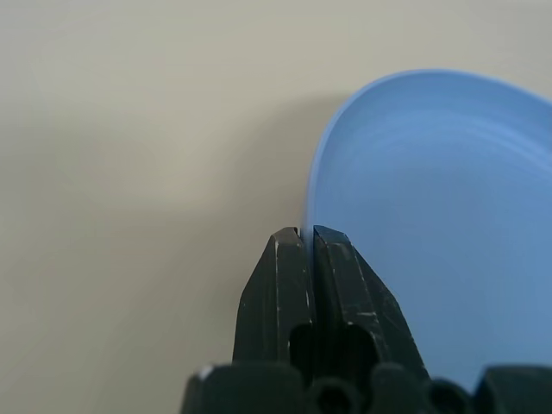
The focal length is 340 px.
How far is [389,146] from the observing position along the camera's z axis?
143 mm

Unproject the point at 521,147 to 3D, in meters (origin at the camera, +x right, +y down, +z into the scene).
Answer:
(0.122, -0.031, 0.165)

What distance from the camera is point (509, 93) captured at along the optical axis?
15.6 centimetres

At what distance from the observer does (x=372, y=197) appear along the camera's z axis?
132 millimetres

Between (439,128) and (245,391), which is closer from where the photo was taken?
(245,391)

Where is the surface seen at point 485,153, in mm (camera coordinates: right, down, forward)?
(101, -27, 161)

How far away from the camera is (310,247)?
8.8 cm

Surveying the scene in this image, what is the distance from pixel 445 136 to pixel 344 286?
0.386 ft

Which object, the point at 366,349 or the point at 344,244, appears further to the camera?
the point at 344,244

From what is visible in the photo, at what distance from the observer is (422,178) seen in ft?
0.476

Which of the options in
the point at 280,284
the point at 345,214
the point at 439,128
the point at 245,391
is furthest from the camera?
the point at 439,128

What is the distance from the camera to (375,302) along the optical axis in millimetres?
68

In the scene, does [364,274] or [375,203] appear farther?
[375,203]

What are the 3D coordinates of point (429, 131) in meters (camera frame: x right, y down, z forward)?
(0.070, -0.036, 0.152)

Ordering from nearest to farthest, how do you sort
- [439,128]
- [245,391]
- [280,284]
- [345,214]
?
[245,391] < [280,284] < [345,214] < [439,128]

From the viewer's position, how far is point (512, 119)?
0.161 meters

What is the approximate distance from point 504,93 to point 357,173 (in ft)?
0.288

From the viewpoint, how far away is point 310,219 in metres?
0.095

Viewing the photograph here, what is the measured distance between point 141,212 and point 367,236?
0.084 meters

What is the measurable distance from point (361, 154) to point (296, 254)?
7.3 centimetres

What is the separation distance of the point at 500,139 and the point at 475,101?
0.025m

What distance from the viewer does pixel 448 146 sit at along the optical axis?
15.4 centimetres

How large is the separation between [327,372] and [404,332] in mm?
17
